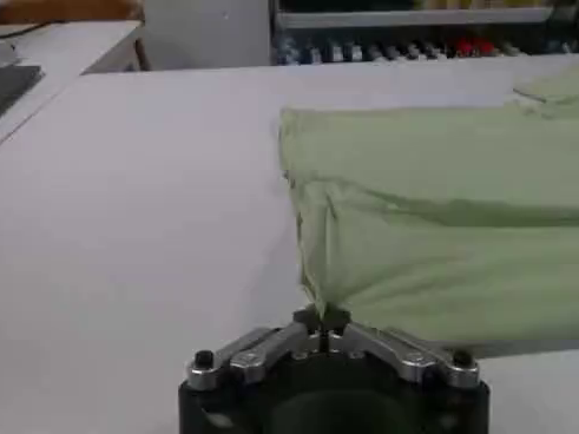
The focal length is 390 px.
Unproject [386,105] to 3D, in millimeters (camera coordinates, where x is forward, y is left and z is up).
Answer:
(429, -107, 123)

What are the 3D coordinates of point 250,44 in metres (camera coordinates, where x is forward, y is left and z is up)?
(1.811, 0.179, 0.800)

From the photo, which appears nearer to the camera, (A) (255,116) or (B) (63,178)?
(B) (63,178)

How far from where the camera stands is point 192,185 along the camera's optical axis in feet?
1.057

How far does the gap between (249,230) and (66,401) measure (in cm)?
14.5

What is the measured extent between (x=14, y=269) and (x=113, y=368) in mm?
113

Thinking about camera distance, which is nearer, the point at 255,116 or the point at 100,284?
the point at 100,284

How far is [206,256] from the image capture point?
10.19 inches

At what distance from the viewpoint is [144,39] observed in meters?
1.785

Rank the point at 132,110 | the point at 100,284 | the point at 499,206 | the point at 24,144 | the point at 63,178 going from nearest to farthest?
the point at 100,284
the point at 499,206
the point at 63,178
the point at 24,144
the point at 132,110

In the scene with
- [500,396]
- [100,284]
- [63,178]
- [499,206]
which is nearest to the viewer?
[500,396]

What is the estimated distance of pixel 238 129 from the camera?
39.9cm

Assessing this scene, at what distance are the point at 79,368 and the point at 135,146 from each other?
229 millimetres

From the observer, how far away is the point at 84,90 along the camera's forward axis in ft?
1.587

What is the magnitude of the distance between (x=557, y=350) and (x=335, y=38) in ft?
4.234

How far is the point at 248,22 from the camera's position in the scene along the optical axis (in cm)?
175.1

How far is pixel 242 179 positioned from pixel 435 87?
0.285 metres

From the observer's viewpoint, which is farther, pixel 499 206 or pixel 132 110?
pixel 132 110

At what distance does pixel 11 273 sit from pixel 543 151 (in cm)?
43.4

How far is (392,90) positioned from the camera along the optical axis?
0.463 meters

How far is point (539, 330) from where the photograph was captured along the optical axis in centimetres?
20.9

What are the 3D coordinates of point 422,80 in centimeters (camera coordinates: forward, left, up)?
(48.3, -16.6, 17.0)

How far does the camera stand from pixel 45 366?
201 millimetres
